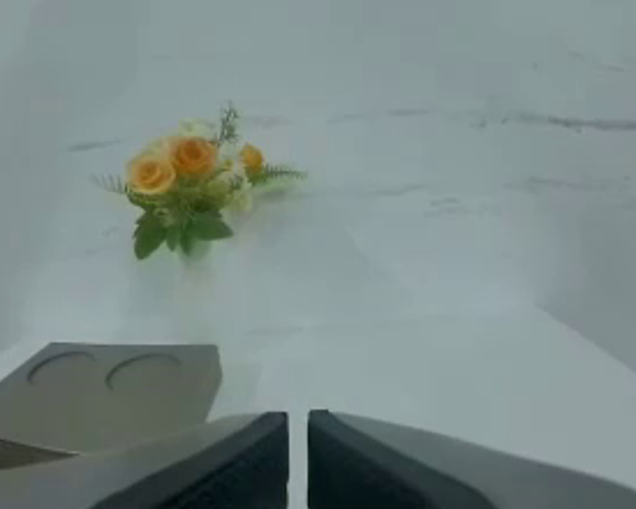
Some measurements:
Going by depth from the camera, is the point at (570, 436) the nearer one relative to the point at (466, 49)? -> Yep.
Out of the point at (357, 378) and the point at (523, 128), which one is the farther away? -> The point at (523, 128).
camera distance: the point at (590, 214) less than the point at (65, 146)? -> Nope.
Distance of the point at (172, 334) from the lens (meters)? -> 0.509 meters.
